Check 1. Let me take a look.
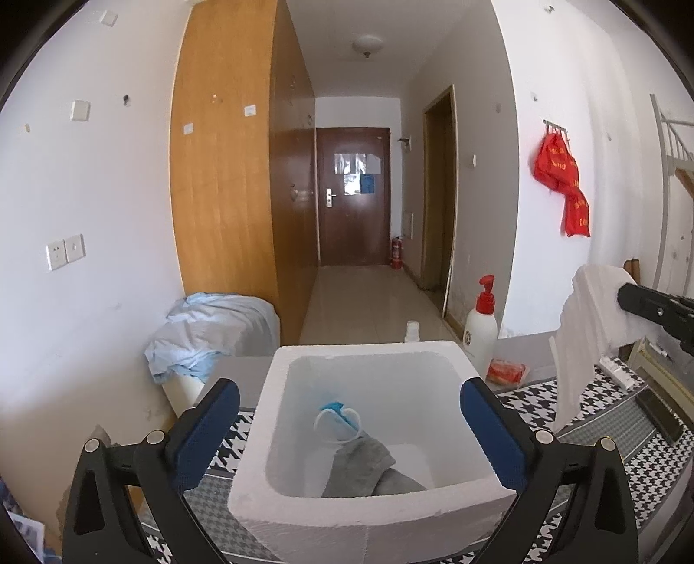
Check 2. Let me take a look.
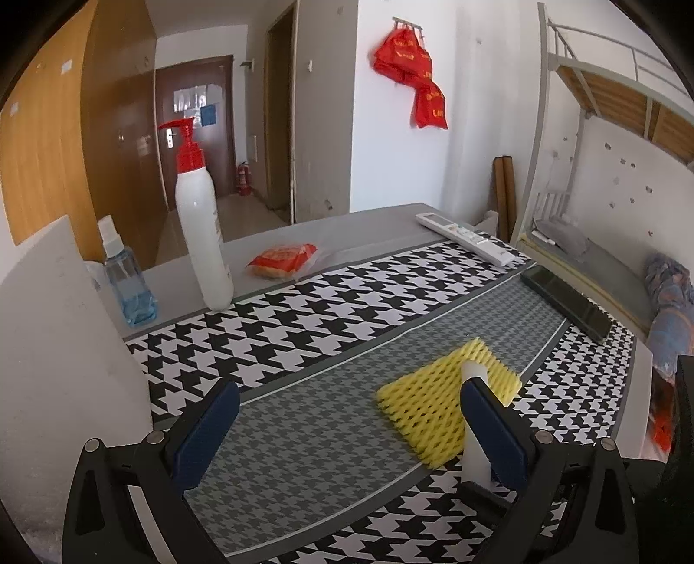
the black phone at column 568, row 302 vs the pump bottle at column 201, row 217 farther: the black phone
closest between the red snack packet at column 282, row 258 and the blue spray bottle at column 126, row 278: the blue spray bottle
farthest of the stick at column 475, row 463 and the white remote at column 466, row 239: the white remote
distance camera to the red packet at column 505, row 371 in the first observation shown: 404mm
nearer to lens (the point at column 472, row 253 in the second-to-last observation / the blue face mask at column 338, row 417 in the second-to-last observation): the blue face mask at column 338, row 417 in the second-to-last observation
